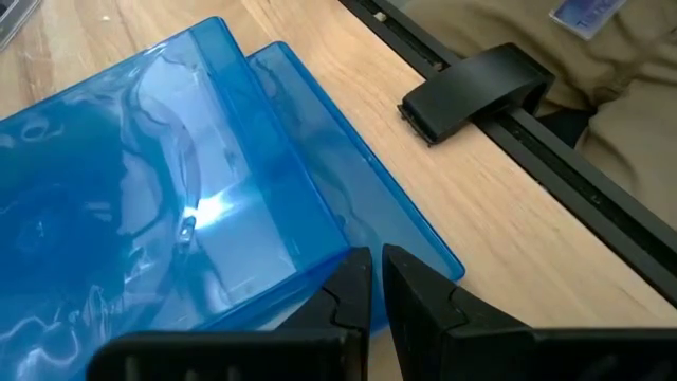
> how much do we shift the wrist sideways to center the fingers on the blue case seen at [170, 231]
Looks like 67 mm to the left.
